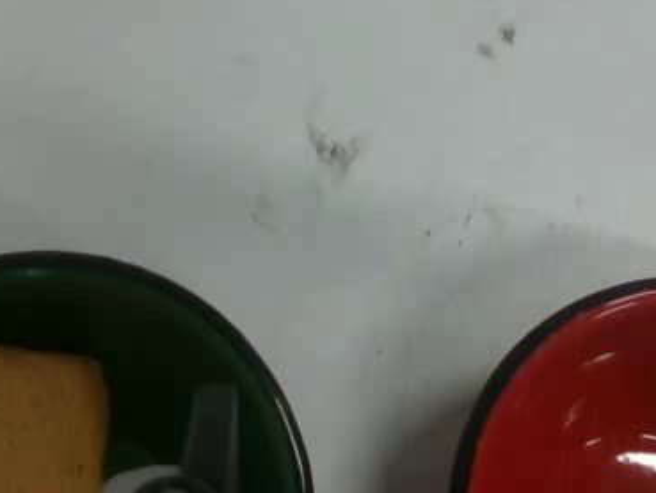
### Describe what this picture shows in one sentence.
Two dark-rimmed bowls, one green with a yellow-orange block and a grey item inside and one shiny red, sit partly in view on a smudged white surface.

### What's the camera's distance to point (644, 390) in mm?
It's 358 mm away.

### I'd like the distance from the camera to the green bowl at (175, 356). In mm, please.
325 mm from the camera.

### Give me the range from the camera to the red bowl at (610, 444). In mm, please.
It's 369 mm away.

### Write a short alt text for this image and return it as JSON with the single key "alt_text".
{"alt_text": "Close view of a green bowl and a red bowl, both cut off by the frame, on a white surface with dark smudges"}

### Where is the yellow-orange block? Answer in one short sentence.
It is in the green bowl.

